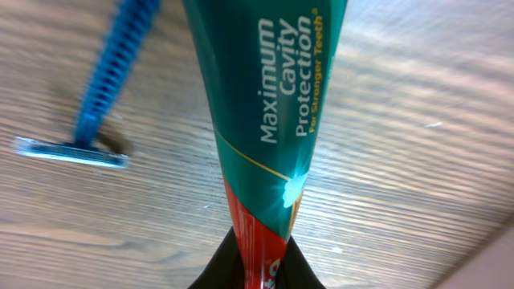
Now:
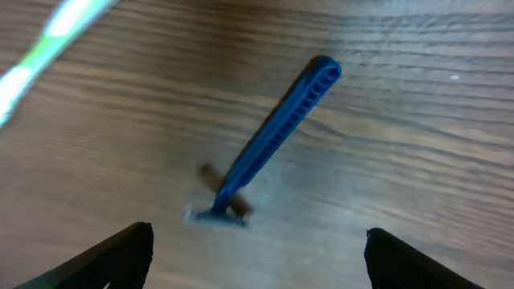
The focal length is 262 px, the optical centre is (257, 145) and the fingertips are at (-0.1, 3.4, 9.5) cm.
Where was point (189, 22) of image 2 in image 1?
out of view
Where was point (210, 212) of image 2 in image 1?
[65, 143]
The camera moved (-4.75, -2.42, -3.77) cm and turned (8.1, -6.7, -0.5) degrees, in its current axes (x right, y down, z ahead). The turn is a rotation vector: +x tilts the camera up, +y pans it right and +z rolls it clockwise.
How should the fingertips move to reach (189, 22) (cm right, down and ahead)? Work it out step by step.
In image 1: out of view, so can't triangulate
Depth ≈ 12.1 cm
Right of the camera = (x − centre x) × depth ÷ focal length = (189 − 257) × 12.1 ÷ 262 = -3.1 cm
Down from the camera = (y − centre y) × depth ÷ focal length = (22 − 145) × 12.1 ÷ 262 = -5.7 cm
From the fingertips = (right, down, depth) − fingertips = (-3.1, -5.7, 12.1) − (-0.1, 3.4, 9.5) = (-3.0, -9.1, 2.6) cm
Is that point where the fingertips would close? no
